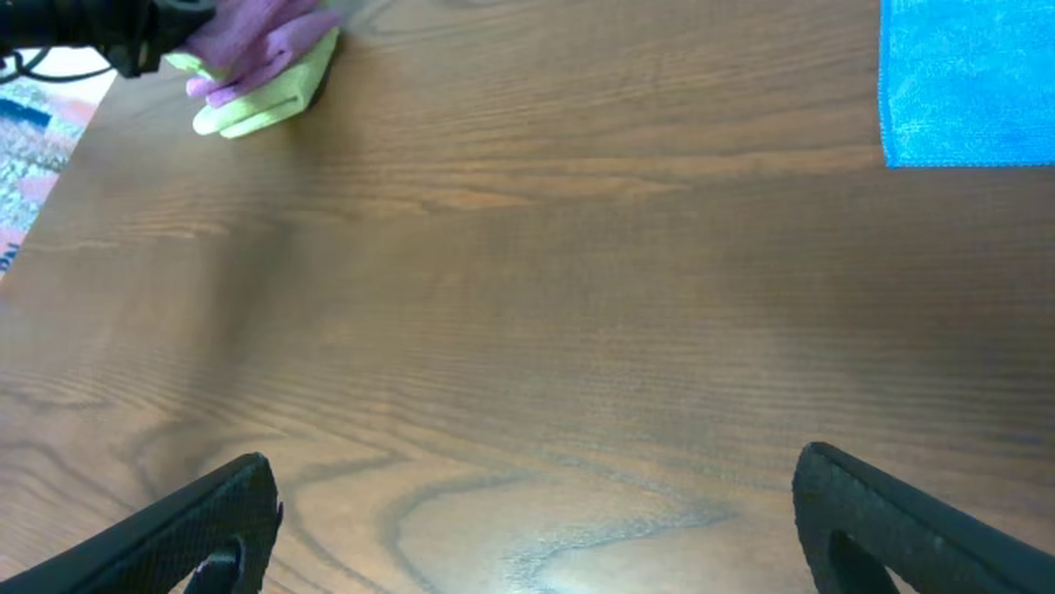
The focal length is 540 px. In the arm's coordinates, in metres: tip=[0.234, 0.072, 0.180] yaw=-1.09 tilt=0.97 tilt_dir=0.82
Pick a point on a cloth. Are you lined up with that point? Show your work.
Cloth: at (965, 48)
Going straight down, the gripper lands at: (703, 533)
Error right in the picture ≈ 0.164 m
Error up in the picture ≈ 0.224 m
Picture right, in the arm's axes = (cos(yaw), sin(yaw)) = (cos(-1.09), sin(-1.09)) = (0.462, -0.887)
Picture up, in the arm's axes = (-sin(yaw), cos(yaw)) = (0.887, 0.462)
Move = error right × picture right + error up × picture up = 0.164 × (0.462, -0.887) + 0.224 × (0.887, 0.462) = (0.274, -0.042) m
Goal = tip + move = (0.234, 0.072) + (0.274, -0.042) = (0.508, 0.030) m
Length of the move = √(0.274² + (-0.042)²) = 0.277 m
Lined up (within 0.02 m)? 0.277 ≥ 0.02, so no
